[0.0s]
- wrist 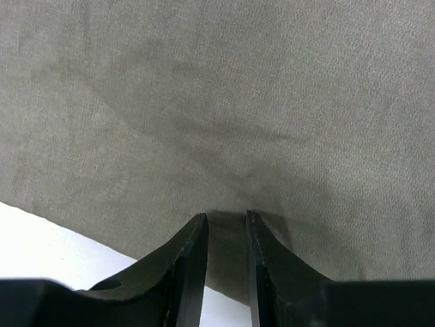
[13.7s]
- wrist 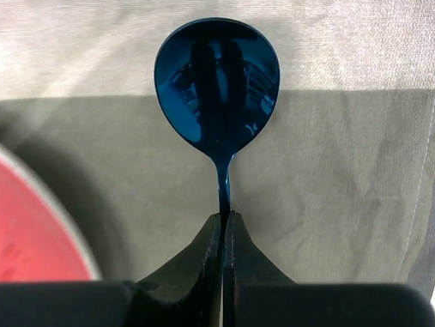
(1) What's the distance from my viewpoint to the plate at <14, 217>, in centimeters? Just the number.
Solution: 16.2
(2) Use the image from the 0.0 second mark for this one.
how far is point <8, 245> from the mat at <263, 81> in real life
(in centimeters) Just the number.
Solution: 16.6
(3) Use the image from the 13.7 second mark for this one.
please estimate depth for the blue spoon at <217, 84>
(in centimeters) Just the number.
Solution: 11.3
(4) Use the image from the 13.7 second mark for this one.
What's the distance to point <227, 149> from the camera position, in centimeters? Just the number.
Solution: 12.4
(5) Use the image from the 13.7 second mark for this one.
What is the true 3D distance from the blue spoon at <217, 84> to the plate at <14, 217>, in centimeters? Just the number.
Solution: 11.8
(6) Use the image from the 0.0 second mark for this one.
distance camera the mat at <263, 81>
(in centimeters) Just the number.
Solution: 12.8
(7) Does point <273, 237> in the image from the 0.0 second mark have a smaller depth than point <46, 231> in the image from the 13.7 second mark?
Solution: Yes.
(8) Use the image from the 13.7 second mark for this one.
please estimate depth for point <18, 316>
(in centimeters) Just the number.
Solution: 3.3
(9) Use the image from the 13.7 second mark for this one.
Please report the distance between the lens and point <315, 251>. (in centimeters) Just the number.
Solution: 15.9
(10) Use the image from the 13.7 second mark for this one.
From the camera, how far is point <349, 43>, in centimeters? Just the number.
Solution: 12.3
